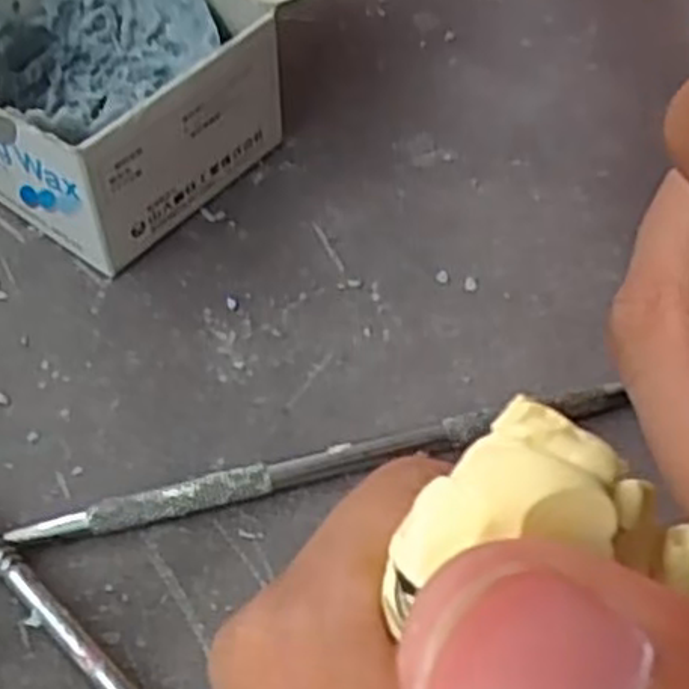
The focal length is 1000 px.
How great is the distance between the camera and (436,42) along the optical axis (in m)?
0.248

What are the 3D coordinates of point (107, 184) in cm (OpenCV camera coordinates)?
(-4.4, -3.0, 18.3)

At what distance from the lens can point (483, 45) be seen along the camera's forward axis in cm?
24.7

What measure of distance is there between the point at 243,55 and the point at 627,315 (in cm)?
10.5

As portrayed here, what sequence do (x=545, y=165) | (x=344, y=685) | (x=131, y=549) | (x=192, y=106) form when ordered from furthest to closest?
(x=545, y=165)
(x=192, y=106)
(x=131, y=549)
(x=344, y=685)

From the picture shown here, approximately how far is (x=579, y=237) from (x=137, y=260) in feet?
0.300

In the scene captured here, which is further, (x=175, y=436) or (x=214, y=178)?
(x=214, y=178)

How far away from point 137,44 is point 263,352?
79 mm

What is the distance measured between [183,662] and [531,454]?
10.2 centimetres

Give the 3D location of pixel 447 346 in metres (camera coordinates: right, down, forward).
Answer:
(0.020, 0.000, 0.193)

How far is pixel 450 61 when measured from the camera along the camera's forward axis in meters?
0.243

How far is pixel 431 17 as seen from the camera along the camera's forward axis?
25.2 centimetres

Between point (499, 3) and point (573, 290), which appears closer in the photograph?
point (573, 290)

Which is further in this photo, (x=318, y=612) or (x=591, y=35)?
(x=591, y=35)

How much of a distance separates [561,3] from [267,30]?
95mm

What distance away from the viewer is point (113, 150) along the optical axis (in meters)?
0.179

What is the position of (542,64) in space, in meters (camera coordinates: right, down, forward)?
(0.048, -0.068, 0.242)

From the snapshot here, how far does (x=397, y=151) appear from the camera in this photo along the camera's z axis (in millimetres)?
223

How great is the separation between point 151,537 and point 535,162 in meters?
0.118

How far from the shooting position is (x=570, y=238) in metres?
0.209

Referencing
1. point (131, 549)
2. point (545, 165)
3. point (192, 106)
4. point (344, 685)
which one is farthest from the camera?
point (545, 165)

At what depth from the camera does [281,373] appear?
0.619 feet

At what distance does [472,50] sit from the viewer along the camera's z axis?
0.245 m
